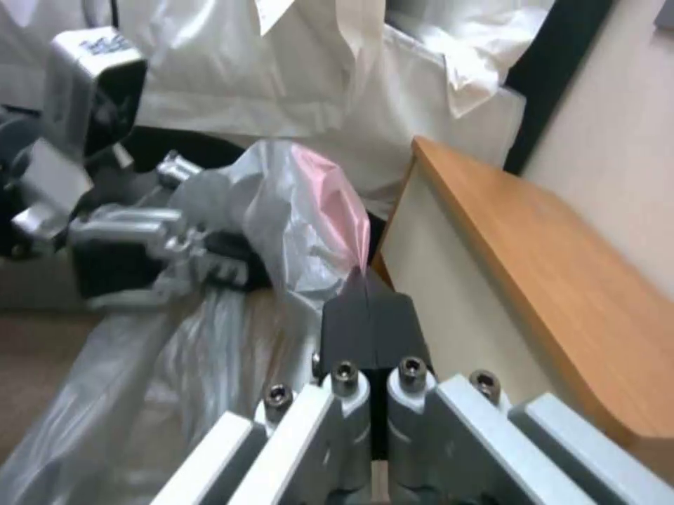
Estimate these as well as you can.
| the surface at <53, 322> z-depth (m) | 0.625 |
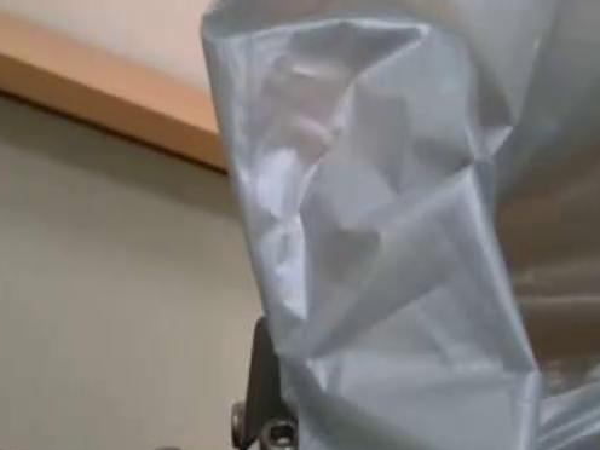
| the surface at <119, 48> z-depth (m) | 0.606 |
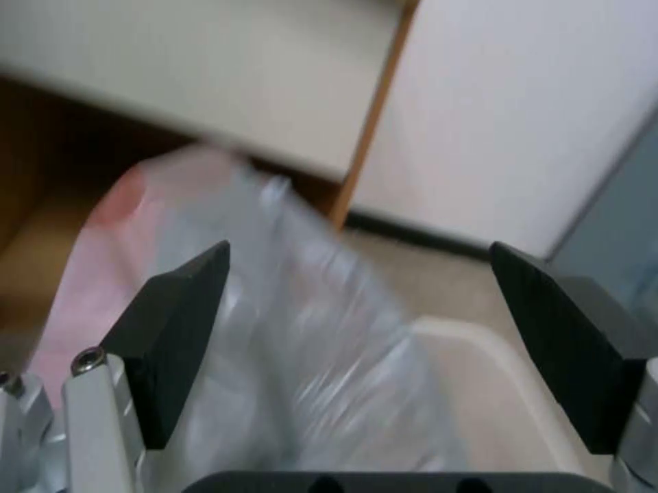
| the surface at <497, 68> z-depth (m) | 0.675 |
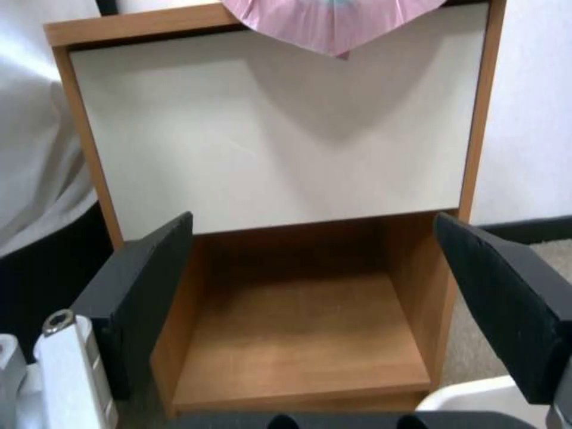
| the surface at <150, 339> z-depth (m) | 0.090 |
